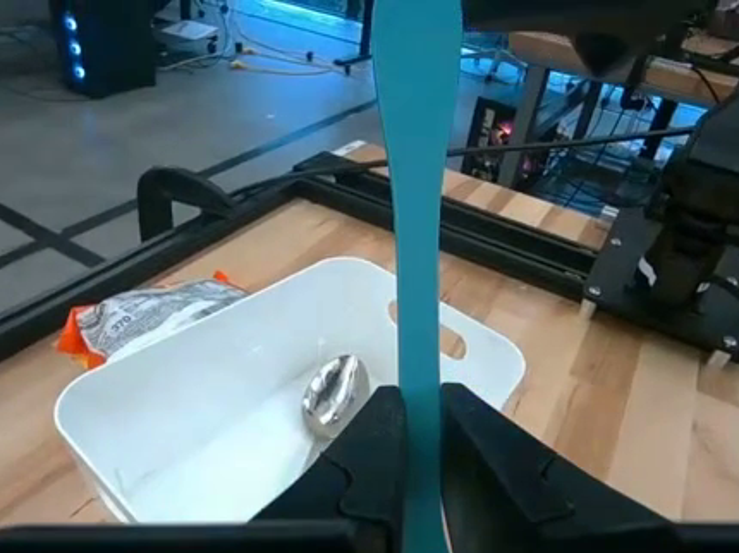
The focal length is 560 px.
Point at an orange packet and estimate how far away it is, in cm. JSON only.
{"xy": [140, 316], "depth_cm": 32.9}
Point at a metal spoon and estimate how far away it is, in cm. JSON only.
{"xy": [330, 394], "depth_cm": 33.8}
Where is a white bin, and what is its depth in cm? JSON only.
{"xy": [148, 428], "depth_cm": 28.6}
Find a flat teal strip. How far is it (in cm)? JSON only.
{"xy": [420, 371], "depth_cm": 10.0}
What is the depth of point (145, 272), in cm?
43.4
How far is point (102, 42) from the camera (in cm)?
308.4
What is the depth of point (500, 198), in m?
0.652
